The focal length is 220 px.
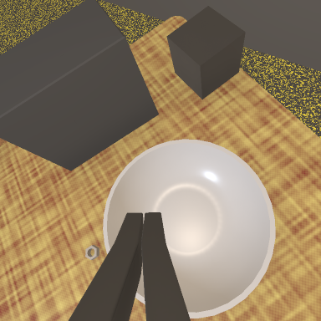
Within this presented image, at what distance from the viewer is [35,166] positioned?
223mm

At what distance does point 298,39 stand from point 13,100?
55.2cm

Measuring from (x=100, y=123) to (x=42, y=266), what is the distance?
0.434 feet

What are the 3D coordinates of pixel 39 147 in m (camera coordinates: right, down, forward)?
(-0.091, -0.010, 0.165)

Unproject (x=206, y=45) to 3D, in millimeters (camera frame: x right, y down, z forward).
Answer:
(36, -90, 170)

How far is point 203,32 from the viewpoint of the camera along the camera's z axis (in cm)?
17.5

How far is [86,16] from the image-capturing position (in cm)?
14.2

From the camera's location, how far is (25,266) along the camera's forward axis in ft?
0.625

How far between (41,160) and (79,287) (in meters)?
0.126

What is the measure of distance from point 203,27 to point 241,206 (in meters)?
0.144

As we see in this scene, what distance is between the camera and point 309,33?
439 mm

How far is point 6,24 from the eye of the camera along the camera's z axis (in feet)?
1.054

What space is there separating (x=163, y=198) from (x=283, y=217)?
0.298 ft

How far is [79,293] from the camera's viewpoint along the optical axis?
173mm

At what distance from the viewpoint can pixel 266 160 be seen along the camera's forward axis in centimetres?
17.5

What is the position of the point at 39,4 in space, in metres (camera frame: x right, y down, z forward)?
(-0.176, -0.227, 0.320)

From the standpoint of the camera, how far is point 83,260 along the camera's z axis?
0.181 m
